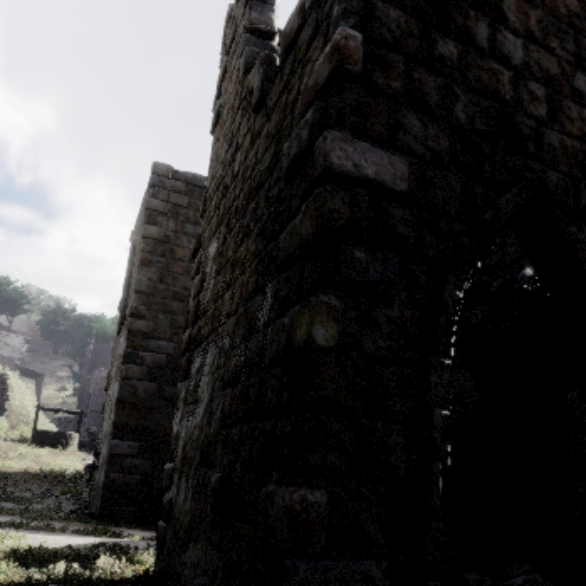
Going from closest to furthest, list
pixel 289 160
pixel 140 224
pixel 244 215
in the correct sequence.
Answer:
pixel 289 160
pixel 244 215
pixel 140 224

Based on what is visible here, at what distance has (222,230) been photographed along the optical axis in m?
7.76

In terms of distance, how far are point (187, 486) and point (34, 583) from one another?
2.03m

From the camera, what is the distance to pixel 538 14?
528 centimetres

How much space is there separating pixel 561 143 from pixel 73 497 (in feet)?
63.8

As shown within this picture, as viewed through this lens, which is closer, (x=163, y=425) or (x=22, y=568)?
(x=22, y=568)

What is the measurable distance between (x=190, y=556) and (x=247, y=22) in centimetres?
762

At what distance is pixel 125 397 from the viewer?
1534cm

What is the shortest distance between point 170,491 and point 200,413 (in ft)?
6.24

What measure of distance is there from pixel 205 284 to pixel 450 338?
4.97 m

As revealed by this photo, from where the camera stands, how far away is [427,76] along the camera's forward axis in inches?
178

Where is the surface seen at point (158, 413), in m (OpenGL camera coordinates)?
(-3.70, -3.49, -15.54)

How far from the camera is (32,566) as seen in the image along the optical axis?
25.5ft

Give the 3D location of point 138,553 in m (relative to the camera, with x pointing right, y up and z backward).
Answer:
(-2.61, -4.49, -9.20)

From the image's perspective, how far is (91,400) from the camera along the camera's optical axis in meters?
46.2

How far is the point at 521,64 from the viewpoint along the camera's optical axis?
5.01 m

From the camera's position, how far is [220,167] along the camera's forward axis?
8.94 m

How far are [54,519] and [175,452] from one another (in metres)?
5.75

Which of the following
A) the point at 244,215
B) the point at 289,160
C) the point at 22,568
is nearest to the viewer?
the point at 289,160

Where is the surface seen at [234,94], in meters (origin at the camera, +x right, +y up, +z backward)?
(-0.83, 2.97, -8.93)

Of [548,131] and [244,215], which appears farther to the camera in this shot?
[244,215]

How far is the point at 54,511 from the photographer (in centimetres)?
1556

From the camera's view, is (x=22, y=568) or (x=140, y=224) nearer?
(x=22, y=568)
